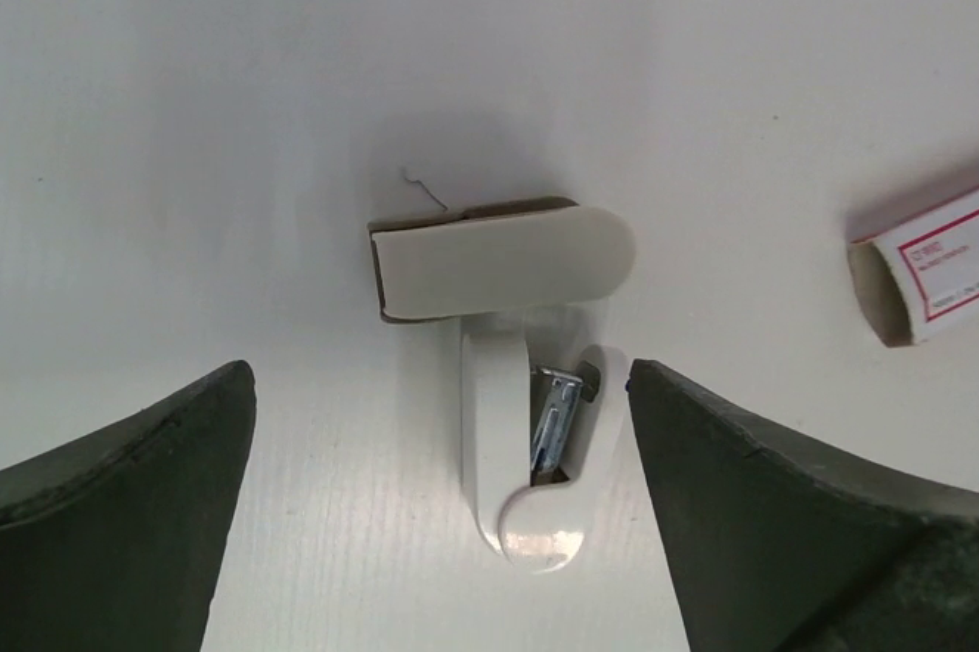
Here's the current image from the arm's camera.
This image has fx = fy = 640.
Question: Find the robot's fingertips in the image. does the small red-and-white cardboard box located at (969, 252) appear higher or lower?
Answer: The small red-and-white cardboard box located at (969, 252) is higher in the image.

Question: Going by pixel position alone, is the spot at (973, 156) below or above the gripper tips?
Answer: The spot at (973, 156) appears above the gripper tips in the photo.

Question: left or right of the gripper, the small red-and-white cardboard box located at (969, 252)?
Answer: Right, I think.

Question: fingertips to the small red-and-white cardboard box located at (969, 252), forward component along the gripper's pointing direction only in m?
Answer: Close to 0.056 m.

